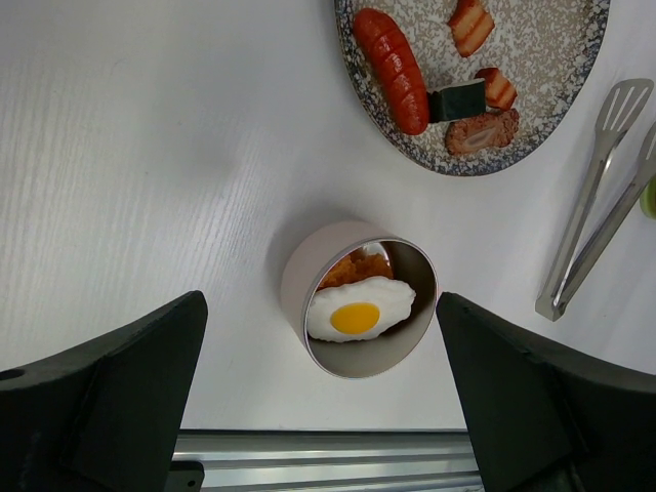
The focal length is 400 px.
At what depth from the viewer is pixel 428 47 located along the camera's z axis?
12.17 inches

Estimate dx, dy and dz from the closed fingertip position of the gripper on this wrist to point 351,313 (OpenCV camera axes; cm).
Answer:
(1.9, 3.0, 16.1)

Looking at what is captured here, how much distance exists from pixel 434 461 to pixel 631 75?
49.5 cm

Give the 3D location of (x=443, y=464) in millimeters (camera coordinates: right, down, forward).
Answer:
(144, 273, 503)

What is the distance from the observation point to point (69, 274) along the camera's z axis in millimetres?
261

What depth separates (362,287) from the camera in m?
0.294

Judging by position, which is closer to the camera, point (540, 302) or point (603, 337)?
point (540, 302)

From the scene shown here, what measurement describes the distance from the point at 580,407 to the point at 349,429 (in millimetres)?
384

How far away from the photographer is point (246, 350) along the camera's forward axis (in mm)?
335

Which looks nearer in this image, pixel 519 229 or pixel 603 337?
pixel 519 229

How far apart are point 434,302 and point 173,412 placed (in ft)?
0.790

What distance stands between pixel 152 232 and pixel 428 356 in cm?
30.4

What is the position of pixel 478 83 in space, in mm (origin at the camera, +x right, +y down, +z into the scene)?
(107, -120, 286)

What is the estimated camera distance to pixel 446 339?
14.2cm

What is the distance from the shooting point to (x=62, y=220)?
0.822 ft

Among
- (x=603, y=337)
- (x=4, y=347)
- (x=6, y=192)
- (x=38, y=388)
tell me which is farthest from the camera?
(x=603, y=337)

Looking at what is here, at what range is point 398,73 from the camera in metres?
0.276

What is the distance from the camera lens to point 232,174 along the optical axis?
0.285 metres

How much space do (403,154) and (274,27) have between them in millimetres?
129

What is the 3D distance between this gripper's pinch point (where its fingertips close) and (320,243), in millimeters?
148

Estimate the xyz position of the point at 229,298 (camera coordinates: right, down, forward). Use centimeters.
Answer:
(-7.9, 3.8, 31.4)

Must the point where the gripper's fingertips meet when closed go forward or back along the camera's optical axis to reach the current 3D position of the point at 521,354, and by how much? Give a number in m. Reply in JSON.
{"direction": "back", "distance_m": 0.061}

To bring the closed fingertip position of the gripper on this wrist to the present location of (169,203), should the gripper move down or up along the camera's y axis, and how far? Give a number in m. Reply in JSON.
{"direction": "up", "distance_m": 0.051}

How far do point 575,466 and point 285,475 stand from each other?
0.386m

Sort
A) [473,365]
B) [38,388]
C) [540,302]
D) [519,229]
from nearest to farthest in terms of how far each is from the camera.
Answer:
[38,388] → [473,365] → [519,229] → [540,302]

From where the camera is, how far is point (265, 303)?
12.94 inches
